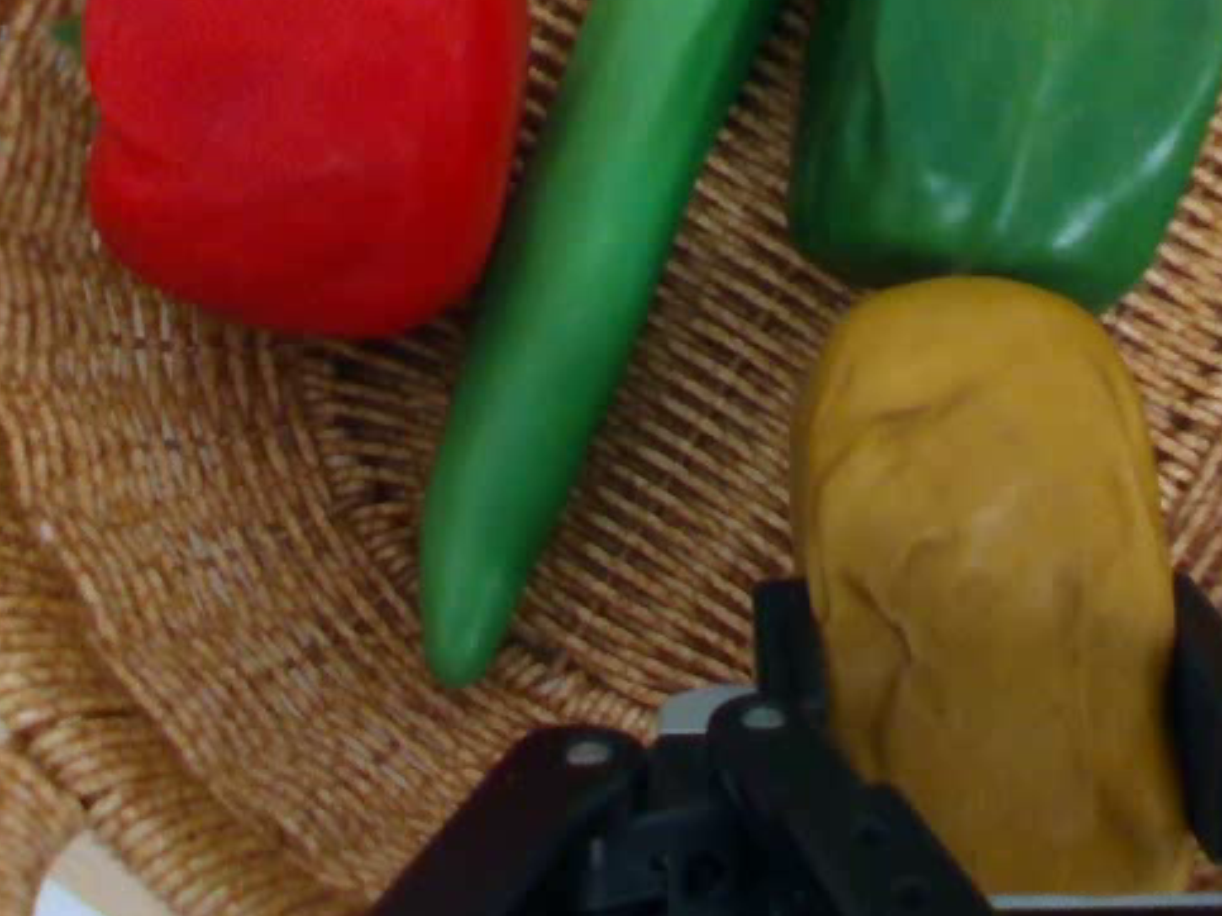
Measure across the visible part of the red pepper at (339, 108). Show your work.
Real size ≈ 6.1 cm
Opposite edges: (97, 108), (519, 108)
Size in the image = 519 − 97 = 422 px
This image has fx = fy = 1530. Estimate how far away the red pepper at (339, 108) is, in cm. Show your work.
Distance from the camera = focal length × real size / size in the image = 1530 × 6.1 / 422 = 22.1 cm
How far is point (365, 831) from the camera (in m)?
0.277
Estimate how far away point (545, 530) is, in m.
0.274
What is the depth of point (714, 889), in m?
0.147
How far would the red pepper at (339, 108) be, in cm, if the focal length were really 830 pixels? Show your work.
Distance from the camera = focal length × real size / size in the image = 830 × 6.1 / 422 = 12.0 cm
